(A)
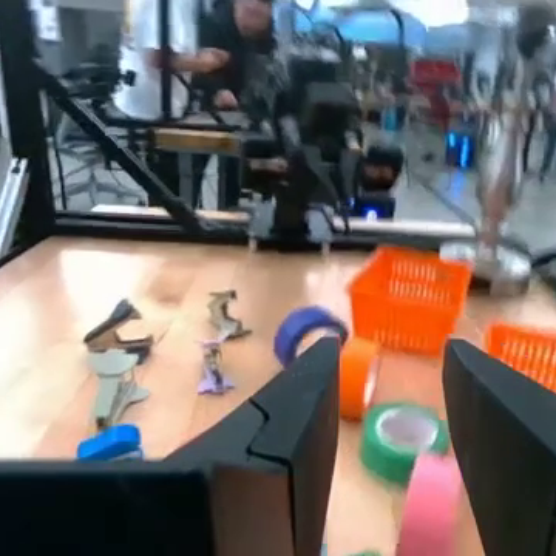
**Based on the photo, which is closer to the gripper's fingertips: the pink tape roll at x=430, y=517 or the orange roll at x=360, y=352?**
the pink tape roll

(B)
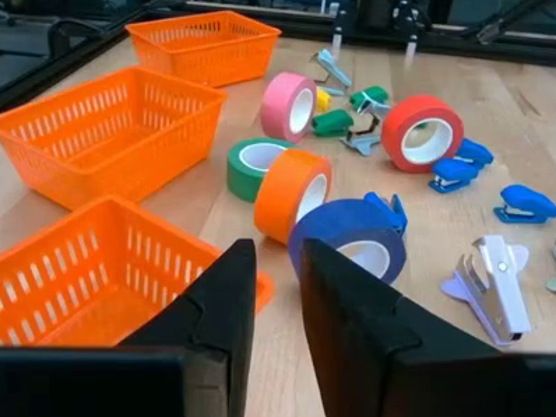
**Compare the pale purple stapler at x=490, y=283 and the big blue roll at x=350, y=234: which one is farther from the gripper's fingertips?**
the pale purple stapler

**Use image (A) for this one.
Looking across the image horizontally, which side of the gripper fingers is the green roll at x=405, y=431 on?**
right

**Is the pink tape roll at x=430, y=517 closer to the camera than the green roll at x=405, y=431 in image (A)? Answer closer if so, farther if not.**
closer

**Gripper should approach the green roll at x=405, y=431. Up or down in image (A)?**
down

